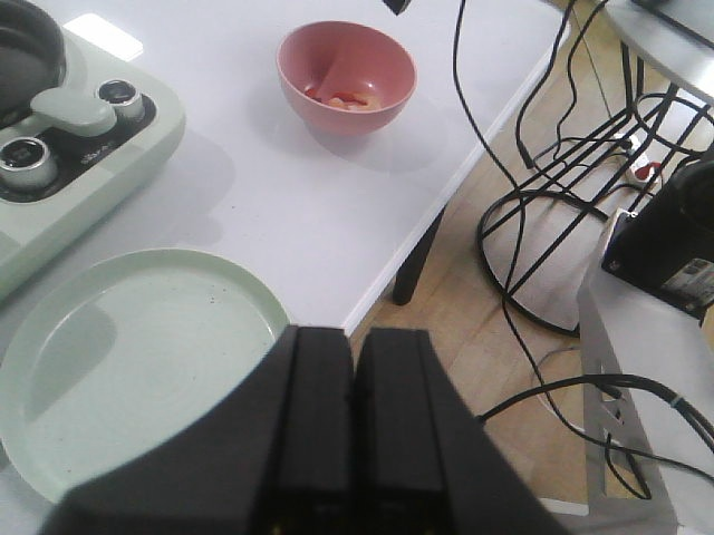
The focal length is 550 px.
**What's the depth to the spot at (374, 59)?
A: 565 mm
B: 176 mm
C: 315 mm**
A: 565 mm

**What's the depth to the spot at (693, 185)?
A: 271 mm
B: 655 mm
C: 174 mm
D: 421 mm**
D: 421 mm

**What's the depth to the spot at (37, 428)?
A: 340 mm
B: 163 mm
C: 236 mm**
A: 340 mm

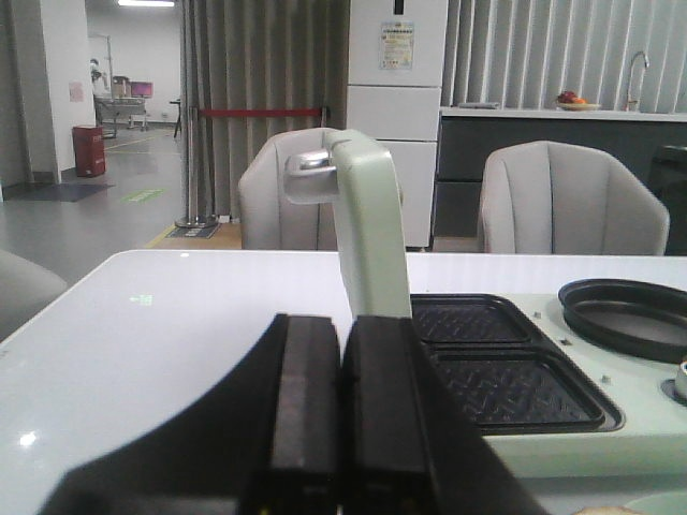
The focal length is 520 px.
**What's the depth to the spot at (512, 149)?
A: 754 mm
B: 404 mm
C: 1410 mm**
C: 1410 mm

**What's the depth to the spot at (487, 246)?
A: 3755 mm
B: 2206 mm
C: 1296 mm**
C: 1296 mm

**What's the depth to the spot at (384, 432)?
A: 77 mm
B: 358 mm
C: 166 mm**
A: 77 mm

